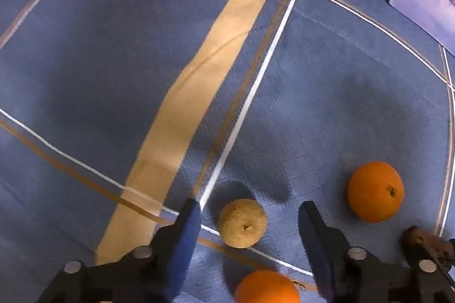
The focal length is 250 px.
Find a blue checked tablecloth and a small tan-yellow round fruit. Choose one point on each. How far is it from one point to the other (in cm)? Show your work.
Blue checked tablecloth: at (82, 82), depth ≈ 13.7 cm
Small tan-yellow round fruit: at (242, 223), depth ≈ 11.7 cm
Offset across the image ≈ 13.4 cm
Depth offset = 13.7 - 11.7 = 2.0 cm
Straight-line distance = √(offset across the image² + depth offset²) = √(13.4² + 2.0²) = 13.5 cm
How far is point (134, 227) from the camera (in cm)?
12.1
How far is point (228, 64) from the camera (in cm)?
15.8
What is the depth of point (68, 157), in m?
0.123
